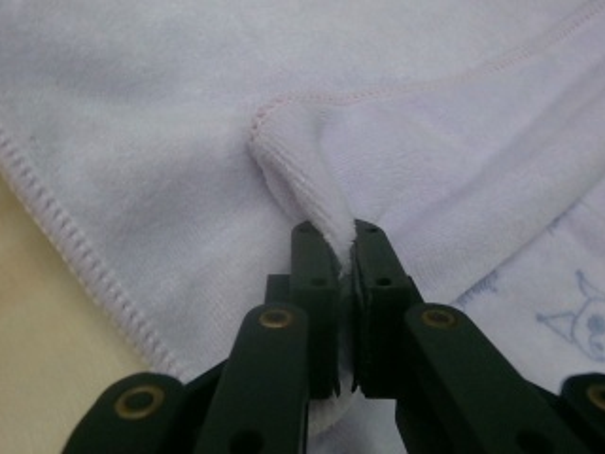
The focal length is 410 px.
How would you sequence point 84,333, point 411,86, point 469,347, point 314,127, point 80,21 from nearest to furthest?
1. point 469,347
2. point 84,333
3. point 80,21
4. point 314,127
5. point 411,86

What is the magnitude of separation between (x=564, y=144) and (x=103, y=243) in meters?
0.188

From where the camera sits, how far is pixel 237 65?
0.137 m

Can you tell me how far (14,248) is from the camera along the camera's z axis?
0.298 ft

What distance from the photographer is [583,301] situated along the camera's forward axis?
0.523 feet

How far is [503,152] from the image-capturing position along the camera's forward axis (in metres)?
0.172

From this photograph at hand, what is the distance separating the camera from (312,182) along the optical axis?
0.352 feet

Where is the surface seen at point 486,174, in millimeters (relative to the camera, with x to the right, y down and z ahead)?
(73, -21, 163)

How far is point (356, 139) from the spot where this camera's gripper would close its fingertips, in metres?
0.053

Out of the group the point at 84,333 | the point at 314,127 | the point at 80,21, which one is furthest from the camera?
the point at 314,127

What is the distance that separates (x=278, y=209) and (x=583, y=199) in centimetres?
14.2

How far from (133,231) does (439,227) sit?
0.307ft

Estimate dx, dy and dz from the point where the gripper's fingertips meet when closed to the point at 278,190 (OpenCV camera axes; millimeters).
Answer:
(-14, -18, 3)

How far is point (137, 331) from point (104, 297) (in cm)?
1.0

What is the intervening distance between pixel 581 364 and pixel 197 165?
0.144 meters

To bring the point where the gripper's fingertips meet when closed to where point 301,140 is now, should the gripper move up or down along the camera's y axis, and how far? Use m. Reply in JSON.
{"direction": "up", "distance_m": 0.032}

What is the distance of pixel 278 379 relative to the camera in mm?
57

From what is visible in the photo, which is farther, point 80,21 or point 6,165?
point 80,21

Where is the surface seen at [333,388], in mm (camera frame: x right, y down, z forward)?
(6, 33, 83)

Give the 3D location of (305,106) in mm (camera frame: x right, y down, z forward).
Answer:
(1, -39, 134)

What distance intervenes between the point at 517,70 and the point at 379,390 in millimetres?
183

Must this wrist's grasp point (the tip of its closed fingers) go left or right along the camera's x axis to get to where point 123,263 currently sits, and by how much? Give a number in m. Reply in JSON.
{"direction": "left", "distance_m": 0.048}

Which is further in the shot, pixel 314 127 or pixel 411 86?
pixel 411 86

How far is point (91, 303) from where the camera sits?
87 mm

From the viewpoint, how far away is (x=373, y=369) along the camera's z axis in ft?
0.261

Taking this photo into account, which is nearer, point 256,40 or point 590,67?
point 256,40

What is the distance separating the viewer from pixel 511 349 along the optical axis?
0.445 ft
